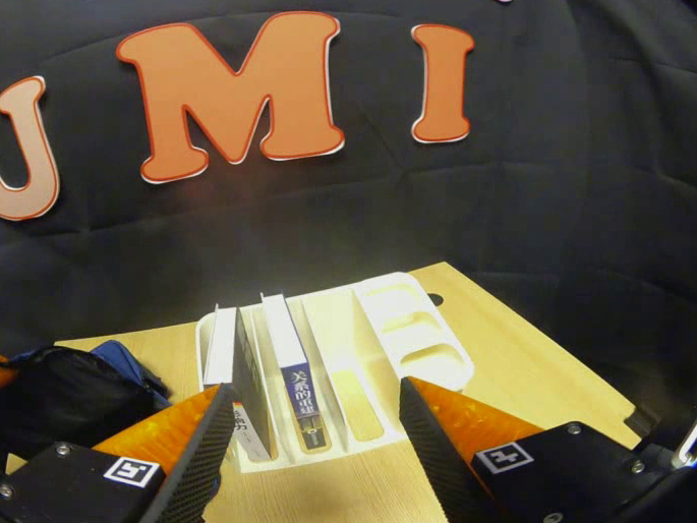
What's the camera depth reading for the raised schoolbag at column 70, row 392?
around 9.3 inches
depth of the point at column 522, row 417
around 15.9 inches
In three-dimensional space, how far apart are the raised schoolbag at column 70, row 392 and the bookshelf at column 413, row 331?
around 17.6 inches
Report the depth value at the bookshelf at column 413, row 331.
around 17.4 inches
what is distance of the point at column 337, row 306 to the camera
around 20.5 inches
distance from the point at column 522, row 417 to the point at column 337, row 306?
around 14.8 inches
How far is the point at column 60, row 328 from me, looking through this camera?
around 21.2 inches
